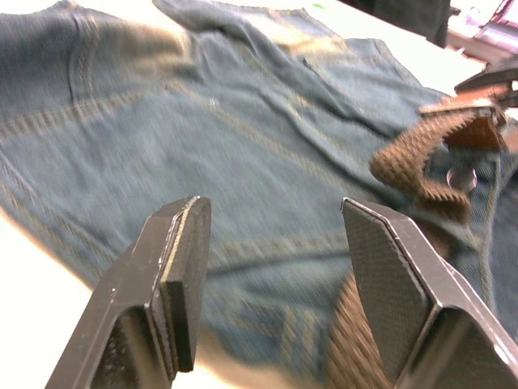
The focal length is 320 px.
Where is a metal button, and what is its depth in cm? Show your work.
Location: (461, 178)
Edge pixels: (447, 180), (477, 180)
Apparent size = 477 - 447 = 30 px
True size ≈ 1.8 cm
Depth = focal length * true size / apparent size = 320 * 1.8 / 30 = 19.2 cm
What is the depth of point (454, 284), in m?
0.061
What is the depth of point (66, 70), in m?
0.204
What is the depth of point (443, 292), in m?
0.060
